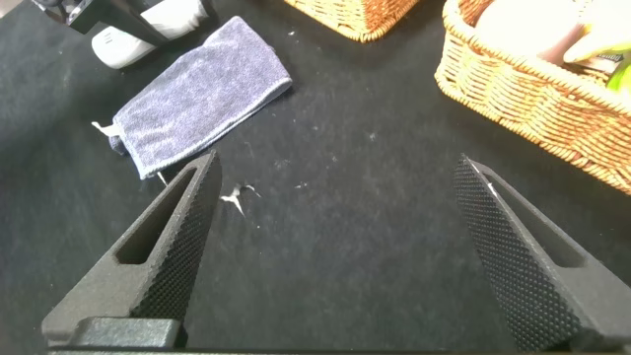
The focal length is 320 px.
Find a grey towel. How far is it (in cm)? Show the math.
Position in the image: (227, 78)
Endpoints: (128, 151), (269, 46)
Size in pixels = sqrt((269 - 128)^2 + (151 - 46)^2) = 176 px
Physical size ≈ 17.0 cm
Distance from the camera = focal length * physical size / size in pixels = 320 * 17.0 / 176 = 30.9 cm
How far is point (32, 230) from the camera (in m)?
0.33
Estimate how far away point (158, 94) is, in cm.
32.5
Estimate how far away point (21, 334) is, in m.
0.28
